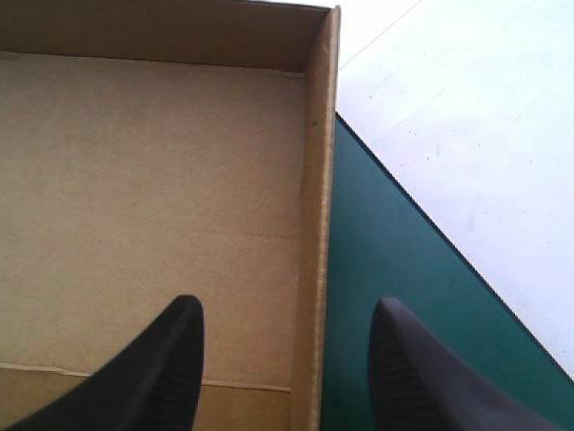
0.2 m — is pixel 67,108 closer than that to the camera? nope
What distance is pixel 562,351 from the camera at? 327 mm
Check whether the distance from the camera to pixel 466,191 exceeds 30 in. nope
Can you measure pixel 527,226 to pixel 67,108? 282 mm
